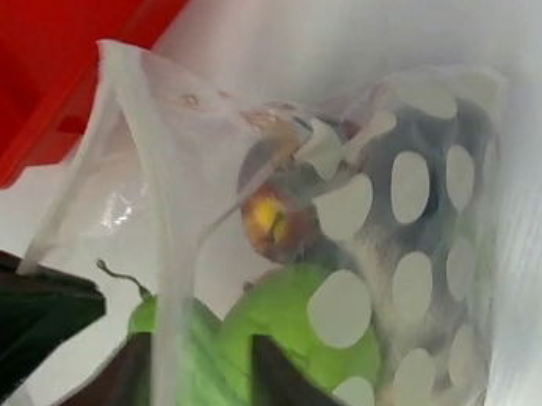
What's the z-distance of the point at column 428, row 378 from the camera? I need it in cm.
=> ~30 centimeters
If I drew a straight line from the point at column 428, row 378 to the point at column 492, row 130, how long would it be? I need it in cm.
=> ~14 centimeters
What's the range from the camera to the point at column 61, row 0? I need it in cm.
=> ~45 centimeters
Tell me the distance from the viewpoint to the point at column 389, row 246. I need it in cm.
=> ~27 centimeters
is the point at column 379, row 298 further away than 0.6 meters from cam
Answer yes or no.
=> no
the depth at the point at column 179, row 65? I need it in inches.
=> ~17 inches
